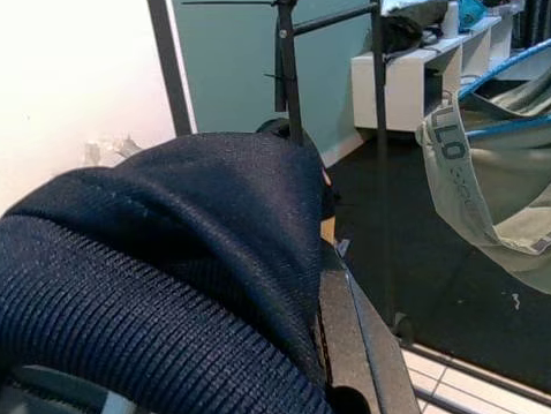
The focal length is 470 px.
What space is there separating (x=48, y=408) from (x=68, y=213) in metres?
0.052

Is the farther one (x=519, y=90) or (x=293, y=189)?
(x=519, y=90)

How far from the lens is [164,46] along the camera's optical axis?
1.272m

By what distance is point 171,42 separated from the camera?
1.285 meters

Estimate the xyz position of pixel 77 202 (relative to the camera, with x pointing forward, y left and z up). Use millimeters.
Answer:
(67, 29, 1)

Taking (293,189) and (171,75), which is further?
(171,75)

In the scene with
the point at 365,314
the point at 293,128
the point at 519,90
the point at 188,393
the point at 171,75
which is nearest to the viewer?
the point at 188,393

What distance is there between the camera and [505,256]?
480 mm

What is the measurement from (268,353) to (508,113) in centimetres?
45.4

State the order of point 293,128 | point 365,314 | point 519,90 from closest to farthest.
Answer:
point 365,314 → point 519,90 → point 293,128

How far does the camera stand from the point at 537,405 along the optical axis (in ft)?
3.199

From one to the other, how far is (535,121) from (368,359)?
453 millimetres

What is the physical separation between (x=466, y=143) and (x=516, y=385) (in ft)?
2.499

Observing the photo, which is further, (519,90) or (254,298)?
(519,90)

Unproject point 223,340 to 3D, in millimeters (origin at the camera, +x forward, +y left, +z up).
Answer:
(61, 7, -17)

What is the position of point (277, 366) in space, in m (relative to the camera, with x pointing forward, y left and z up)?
(0.062, 0.000, -0.021)

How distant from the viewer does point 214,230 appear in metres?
0.066

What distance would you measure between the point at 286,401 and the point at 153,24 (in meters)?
1.327

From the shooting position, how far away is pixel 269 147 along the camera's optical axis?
91 mm

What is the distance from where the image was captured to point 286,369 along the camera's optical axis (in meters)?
0.062

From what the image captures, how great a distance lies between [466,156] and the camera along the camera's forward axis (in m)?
0.446

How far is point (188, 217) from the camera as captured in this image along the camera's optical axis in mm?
66

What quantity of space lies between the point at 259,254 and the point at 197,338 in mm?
15
